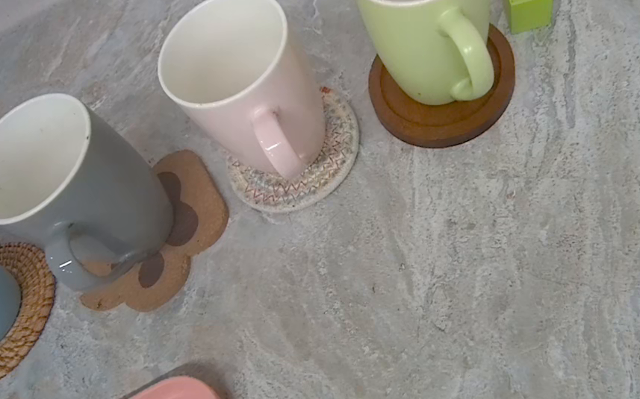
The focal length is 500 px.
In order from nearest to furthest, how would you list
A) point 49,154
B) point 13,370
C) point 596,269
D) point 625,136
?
point 596,269, point 625,136, point 49,154, point 13,370

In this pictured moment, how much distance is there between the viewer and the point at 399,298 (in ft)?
1.039

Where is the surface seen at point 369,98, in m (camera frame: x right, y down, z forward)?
(0.040, -0.073, 0.387)

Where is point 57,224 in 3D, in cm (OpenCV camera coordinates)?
(-14.2, 1.2, 30.8)

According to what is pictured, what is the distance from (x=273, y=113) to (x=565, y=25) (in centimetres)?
23.2

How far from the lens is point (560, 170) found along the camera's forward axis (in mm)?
309

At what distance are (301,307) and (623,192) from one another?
218 millimetres

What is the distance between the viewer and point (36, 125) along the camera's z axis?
0.349 metres

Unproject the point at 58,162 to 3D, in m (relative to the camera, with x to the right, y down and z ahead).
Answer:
(-0.168, -0.024, 0.365)

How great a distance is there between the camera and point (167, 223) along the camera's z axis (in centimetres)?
38.9

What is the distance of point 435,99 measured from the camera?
1.133ft

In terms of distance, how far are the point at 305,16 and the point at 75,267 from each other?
0.858 ft

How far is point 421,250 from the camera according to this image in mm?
323

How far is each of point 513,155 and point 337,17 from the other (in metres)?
0.196

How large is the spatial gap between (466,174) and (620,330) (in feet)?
0.429

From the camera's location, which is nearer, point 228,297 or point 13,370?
point 228,297

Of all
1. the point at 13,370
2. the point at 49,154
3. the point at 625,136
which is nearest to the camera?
the point at 625,136

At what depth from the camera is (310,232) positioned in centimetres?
35.8

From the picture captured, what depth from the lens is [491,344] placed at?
285 millimetres

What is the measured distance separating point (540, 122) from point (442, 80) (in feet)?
0.247

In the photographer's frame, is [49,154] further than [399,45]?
Yes

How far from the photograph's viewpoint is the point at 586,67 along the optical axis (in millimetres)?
330

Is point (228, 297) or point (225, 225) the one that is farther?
point (225, 225)
